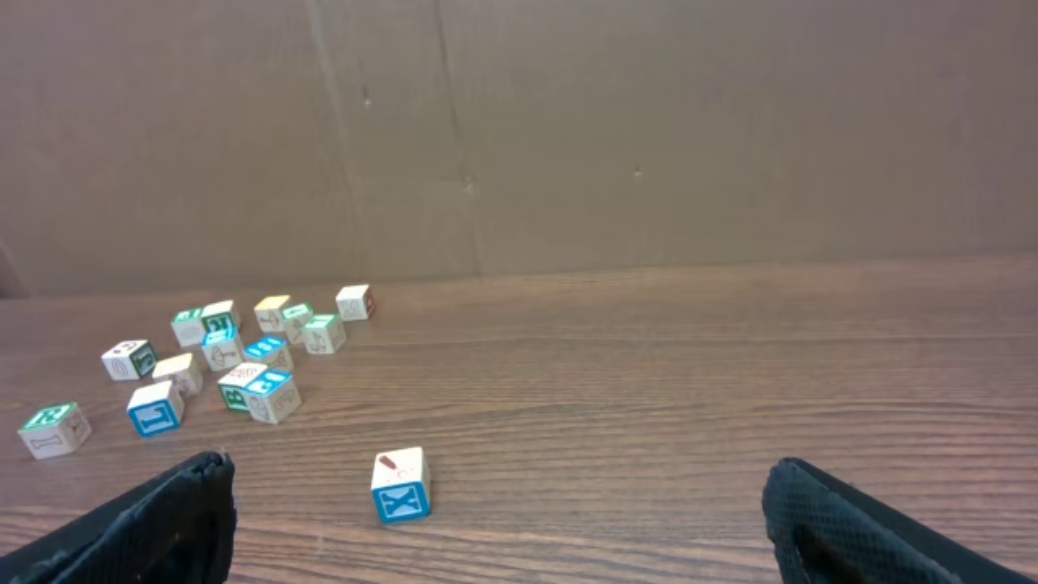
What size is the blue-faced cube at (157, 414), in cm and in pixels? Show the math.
Real span ≈ 4.0 cm
Opposite edges: (149, 387), (163, 432)
Apparent span = √((163 - 149)² + (432 - 387)²) = 47 px
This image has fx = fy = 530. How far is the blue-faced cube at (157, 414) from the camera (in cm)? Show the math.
Depth = focal length × real span / apparent span = 530 × 4.0 / 47 = 45.1 cm
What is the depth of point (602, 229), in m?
0.608
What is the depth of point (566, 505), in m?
0.319
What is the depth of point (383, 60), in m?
0.563
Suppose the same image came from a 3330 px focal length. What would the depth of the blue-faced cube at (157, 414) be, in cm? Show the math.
Depth = focal length × real span / apparent span = 3330 × 4.0 / 47 = 283.4 cm
